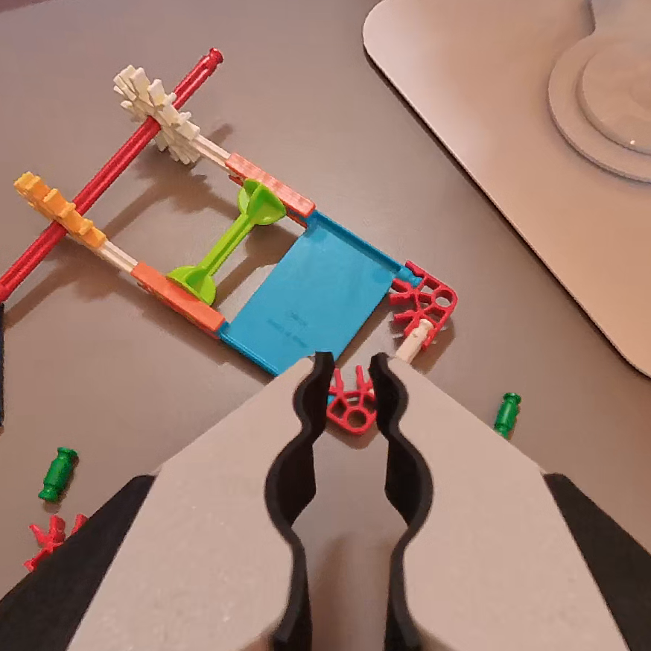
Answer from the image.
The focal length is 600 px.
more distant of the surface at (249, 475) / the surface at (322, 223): surface at (322, 223)
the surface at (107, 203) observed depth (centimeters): 25.2
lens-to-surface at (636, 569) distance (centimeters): 7.3
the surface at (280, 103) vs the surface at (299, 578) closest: surface at (299, 578)
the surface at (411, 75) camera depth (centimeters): 27.9
